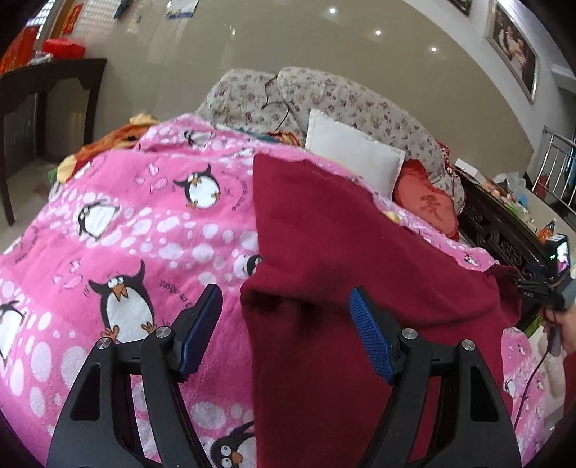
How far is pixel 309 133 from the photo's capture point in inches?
27.98

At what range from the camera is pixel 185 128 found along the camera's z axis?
1.129ft

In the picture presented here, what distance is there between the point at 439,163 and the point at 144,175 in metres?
1.152

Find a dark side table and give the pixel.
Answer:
(43, 83)

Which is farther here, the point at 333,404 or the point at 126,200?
the point at 126,200

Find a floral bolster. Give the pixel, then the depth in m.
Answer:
(324, 97), 0.722 m

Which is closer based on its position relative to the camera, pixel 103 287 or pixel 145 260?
pixel 103 287

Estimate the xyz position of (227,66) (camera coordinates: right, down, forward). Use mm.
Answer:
(-289, -847, 840)

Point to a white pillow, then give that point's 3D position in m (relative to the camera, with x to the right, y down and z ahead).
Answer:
[353,155], at (0.227, -0.271, 0.688)

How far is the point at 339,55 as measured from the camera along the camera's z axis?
803 millimetres

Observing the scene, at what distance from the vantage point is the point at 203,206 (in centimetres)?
18.8

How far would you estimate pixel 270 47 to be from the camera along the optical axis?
0.789m

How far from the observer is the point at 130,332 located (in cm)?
9.1

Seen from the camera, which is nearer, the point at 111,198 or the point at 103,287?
the point at 103,287

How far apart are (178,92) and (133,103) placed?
32.6 cm

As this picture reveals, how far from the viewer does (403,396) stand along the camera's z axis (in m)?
0.045

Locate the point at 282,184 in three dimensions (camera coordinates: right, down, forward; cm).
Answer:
(-0.3, -4.4, 18.9)

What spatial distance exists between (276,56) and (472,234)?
4.775 feet

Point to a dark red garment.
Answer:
(346,274)

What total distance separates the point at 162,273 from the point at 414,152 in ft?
3.356

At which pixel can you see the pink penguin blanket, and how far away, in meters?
[137, 230], 0.159 meters

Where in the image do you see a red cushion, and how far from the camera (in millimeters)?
(428, 205), 761 millimeters

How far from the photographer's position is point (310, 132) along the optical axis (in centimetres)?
71.0
